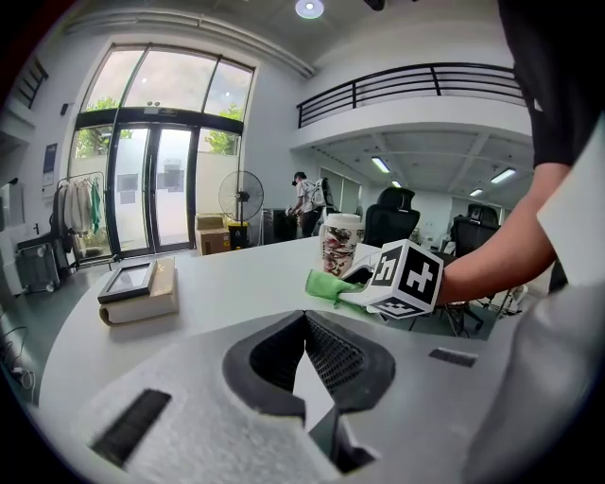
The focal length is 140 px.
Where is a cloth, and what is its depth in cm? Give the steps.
Position in the image: (323, 284)
Edge pixels: (334, 301), (341, 279)
Size in pixels = sqrt((341 - 334)**2 + (301 - 279)**2) = 23 px
Actual size ~ 5.1 cm
Distance from the camera = focal length * actual size / size in pixels = 140 * 5.1 / 23 = 31.0 cm
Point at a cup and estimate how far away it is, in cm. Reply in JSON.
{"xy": [341, 241], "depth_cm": 30.6}
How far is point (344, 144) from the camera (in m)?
3.090
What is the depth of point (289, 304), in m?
0.295
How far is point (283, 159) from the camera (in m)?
3.193
